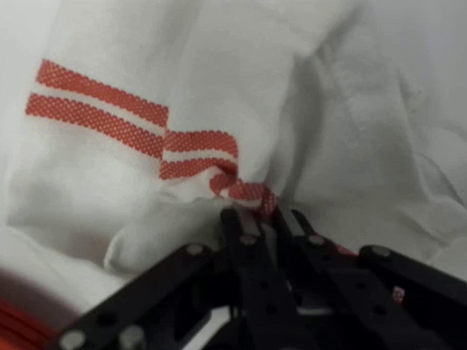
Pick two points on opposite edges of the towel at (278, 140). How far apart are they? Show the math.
Actual size: about 18.6 cm
Edge pixels: (17, 140), (464, 140)
Apparent size = 464 - 17 = 447 px
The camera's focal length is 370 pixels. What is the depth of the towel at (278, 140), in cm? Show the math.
Depth = focal length * actual size / apparent size = 370 * 18.6 / 447 = 15.4 cm
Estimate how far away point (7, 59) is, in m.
0.155
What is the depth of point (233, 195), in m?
0.151
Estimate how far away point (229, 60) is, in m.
0.140
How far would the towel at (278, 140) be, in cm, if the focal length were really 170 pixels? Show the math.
Depth = focal length * actual size / apparent size = 170 * 18.6 / 447 = 7.1 cm
